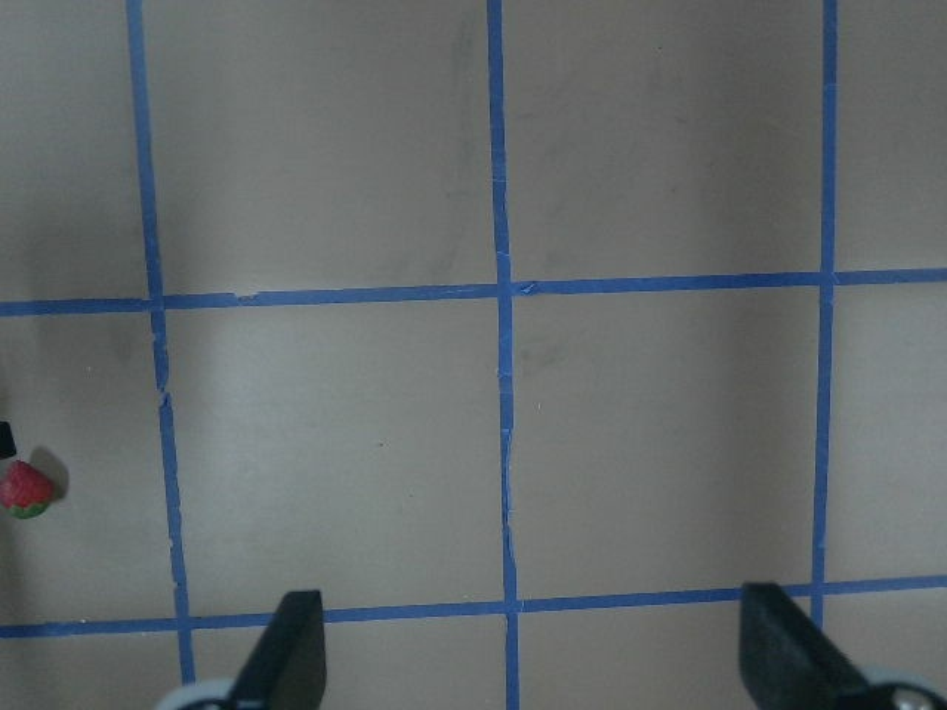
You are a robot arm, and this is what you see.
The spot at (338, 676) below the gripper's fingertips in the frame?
Yes.
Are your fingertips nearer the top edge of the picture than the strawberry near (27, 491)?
No.
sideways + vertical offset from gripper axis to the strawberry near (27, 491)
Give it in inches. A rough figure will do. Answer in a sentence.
The alignment correction needed for the strawberry near (27, 491) in the tool frame is 13 in left and 3 in down.
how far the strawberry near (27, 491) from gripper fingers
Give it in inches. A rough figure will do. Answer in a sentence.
The gap from the gripper tips to the strawberry near (27, 491) is around 18 in.
